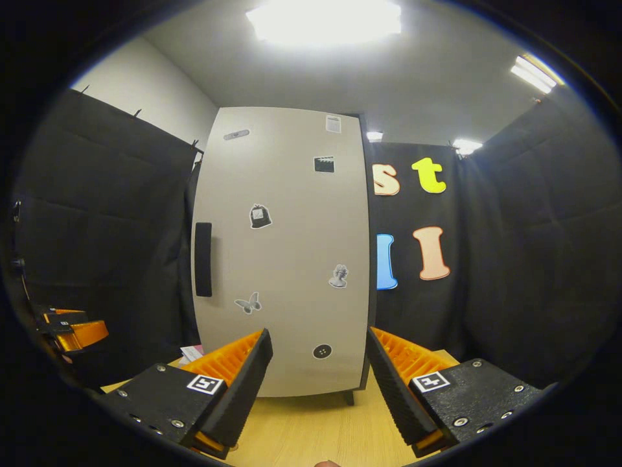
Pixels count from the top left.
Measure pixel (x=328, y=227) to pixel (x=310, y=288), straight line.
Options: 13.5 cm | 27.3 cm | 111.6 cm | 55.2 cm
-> 13.5 cm
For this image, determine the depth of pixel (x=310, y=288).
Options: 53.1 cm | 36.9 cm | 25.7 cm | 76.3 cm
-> 36.9 cm
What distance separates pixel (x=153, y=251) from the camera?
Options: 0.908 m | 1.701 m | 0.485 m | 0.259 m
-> 0.908 m
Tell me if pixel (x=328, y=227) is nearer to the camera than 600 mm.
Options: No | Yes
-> Yes
